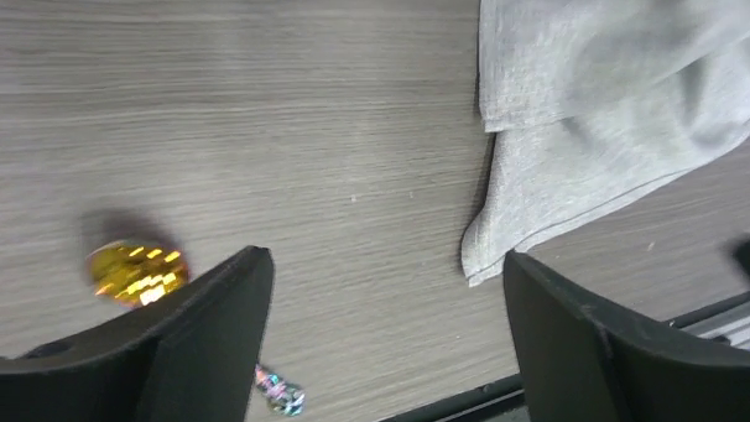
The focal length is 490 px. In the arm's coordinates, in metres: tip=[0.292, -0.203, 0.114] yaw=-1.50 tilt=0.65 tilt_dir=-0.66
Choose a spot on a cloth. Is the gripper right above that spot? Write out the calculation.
Cloth: pixel (636, 22)
Going straight down, the gripper lands at: (291, 161)
Gap right in the picture ≈ 0.217 m
Gap up in the picture ≈ 0.059 m
Picture right, in the arm's axes = (cos(yaw), sin(yaw)) = (cos(-1.50), sin(-1.50)) = (0.071, -0.997)
Picture up, in the arm's axes = (-sin(yaw), cos(yaw)) = (0.997, 0.071)
Move = gap right × picture right + gap up × picture up = 0.217 × (0.071, -0.997) + 0.059 × (0.997, 0.071) = (0.074, -0.212) m
Goal = tip + move = (0.292, -0.203) + (0.074, -0.212) = (0.366, -0.415) m
Length of the move = √(0.074² + (-0.212)²) = 0.225 m
Lined up (within 0.02 m)? 0.225 ≥ 0.02, so no
